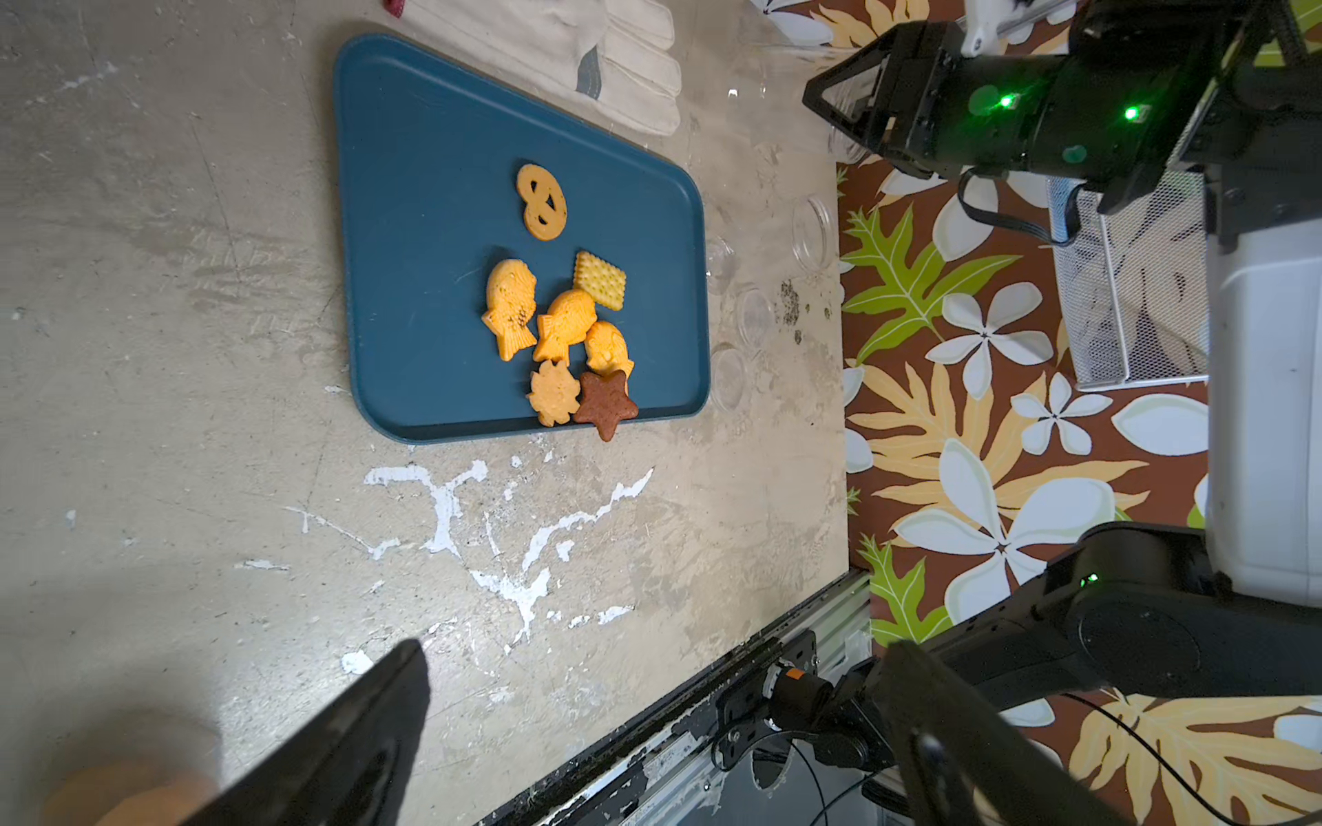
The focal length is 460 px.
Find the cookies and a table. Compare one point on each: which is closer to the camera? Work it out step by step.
Cookies: pixel (565, 322), depth ≈ 33.7 cm
Table: pixel (180, 358), depth ≈ 21.2 cm
Comparison: 21.2 < 33.7
Closer: table
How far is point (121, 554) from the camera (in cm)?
19.9
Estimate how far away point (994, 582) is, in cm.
64.3
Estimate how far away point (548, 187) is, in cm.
33.8
